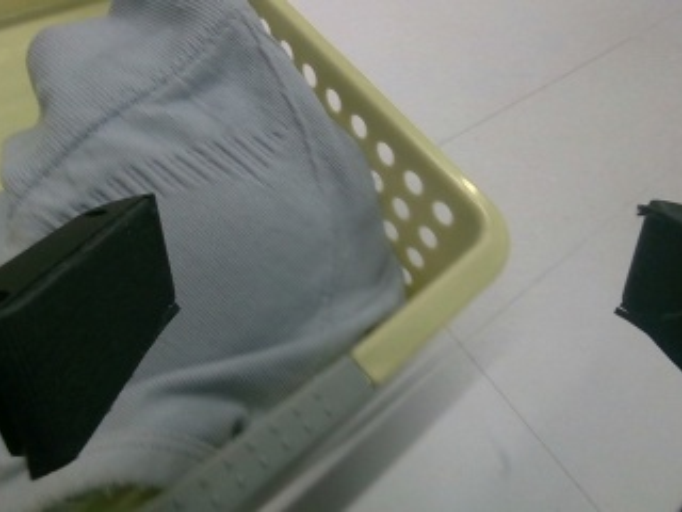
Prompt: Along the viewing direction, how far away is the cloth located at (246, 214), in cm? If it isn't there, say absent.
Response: Approx. 15.1 cm

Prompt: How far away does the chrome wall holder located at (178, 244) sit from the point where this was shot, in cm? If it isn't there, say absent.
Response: absent

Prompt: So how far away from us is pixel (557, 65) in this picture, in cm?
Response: Approx. 30.7 cm

